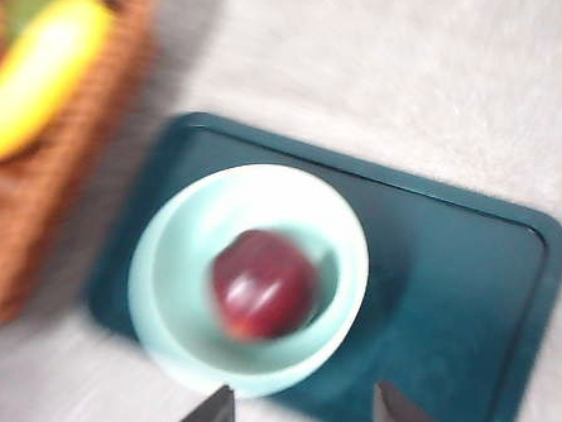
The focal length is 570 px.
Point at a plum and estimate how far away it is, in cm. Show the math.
Location: (262, 277)
Opposite edges: (253, 230), (276, 336)
Size in the image = sqrt((276 - 253)^2 + (336 - 230)^2) = 108 px
Real size ≈ 5.7 cm
Distance from the camera = focal length * real size / size in the image = 570 * 5.7 / 108 = 30.1 cm
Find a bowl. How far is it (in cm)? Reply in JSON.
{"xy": [287, 201], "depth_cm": 31.9}
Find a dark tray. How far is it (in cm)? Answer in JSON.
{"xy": [466, 264], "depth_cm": 33.1}
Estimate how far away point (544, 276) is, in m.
0.319
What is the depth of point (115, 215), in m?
0.386
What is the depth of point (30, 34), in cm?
35.5
